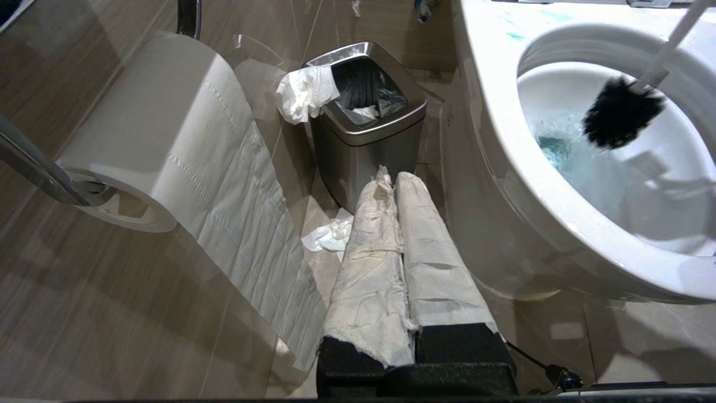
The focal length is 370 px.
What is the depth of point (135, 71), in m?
0.21
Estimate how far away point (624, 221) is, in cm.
52.7
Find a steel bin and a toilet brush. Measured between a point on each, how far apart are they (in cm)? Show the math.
Steel bin: at (366, 134), depth: about 62.6 cm
Toilet brush: at (620, 111), depth: about 59.6 cm
Gap across the image: about 42.0 cm
Depth gap = 62.6 - 59.6 = 3.0 cm
Distance = sqrt(gap across the image^2 + depth gap^2) = sqrt(42.0^2 + 3.0^2) = 42.1 cm
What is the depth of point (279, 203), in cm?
34.4
